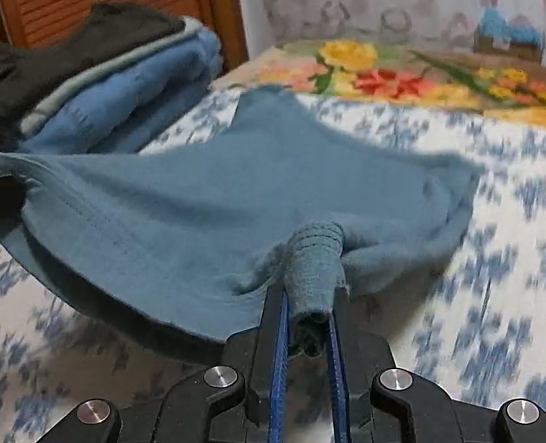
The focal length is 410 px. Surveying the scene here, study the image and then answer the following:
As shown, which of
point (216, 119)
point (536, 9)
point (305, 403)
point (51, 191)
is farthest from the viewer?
point (536, 9)

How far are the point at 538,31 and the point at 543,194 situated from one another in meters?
1.83

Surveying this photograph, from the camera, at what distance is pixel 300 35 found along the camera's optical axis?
7.228 feet

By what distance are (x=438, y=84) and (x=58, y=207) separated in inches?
45.42

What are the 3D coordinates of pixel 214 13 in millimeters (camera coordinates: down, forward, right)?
(-731, 1330, -219)

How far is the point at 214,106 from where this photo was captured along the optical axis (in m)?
0.48

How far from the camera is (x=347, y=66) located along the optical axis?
4.125 ft

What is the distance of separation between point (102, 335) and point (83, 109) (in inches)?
8.32

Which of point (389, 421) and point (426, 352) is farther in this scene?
point (426, 352)

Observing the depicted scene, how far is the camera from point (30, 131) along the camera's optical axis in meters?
0.33

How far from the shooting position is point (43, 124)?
335mm

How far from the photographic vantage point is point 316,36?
7.111 ft

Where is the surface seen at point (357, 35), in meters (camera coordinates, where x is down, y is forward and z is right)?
(-1.002, 2.038, 0.448)

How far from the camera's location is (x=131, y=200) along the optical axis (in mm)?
187

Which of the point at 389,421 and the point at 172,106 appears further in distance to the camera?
the point at 172,106

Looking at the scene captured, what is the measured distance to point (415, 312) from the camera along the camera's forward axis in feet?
0.74

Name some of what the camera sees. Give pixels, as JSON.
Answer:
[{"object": "pants", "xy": [247, 188]}]

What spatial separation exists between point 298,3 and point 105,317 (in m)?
2.31
